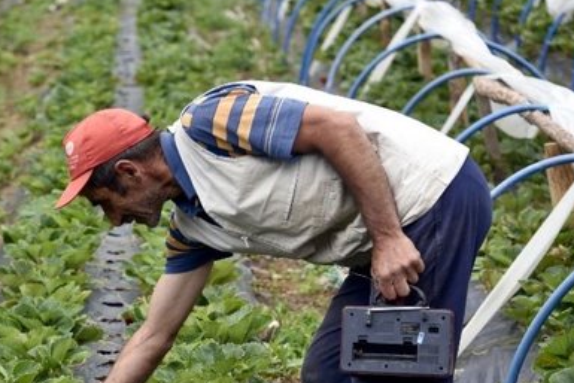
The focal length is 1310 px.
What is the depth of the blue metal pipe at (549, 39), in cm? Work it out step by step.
Edges: (562, 15), (539, 70)
Real size ~ 43.0 cm
Size in the image = sqrt((562 - 539)**2 + (70 - 15)**2) = 60 px
Depth = focal length * real size / size in the image = 1310 * 43.0 / 60 = 938.8 cm
